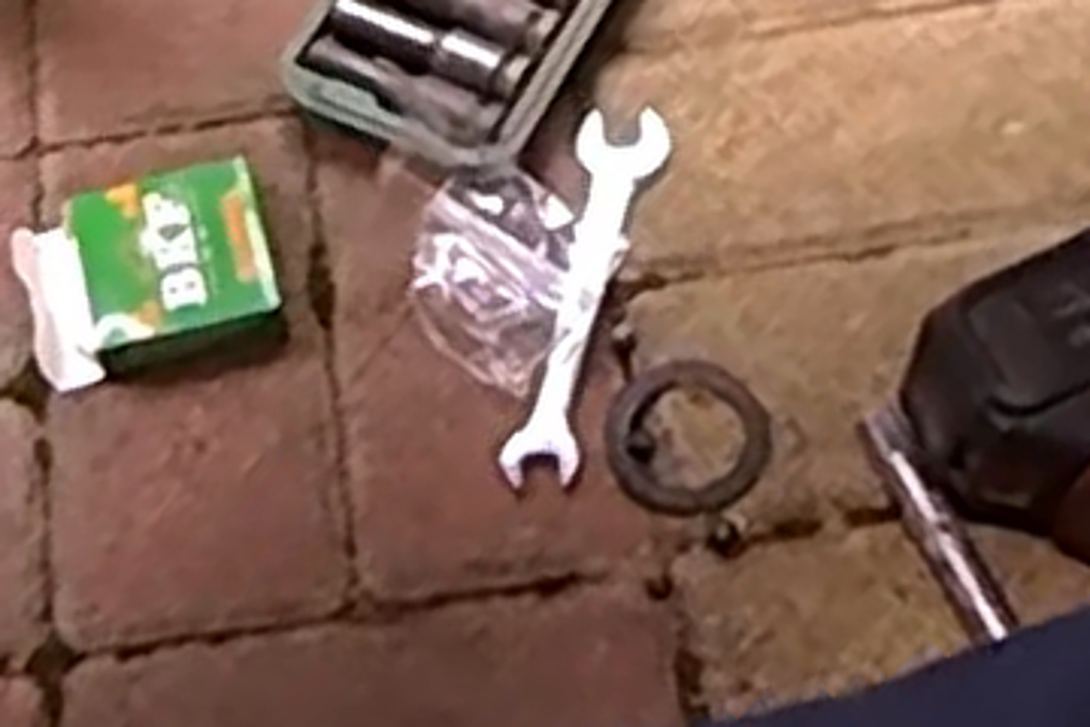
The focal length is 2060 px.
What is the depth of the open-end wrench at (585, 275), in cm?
71.8
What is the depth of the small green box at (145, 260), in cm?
72.5
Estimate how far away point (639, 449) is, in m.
0.687
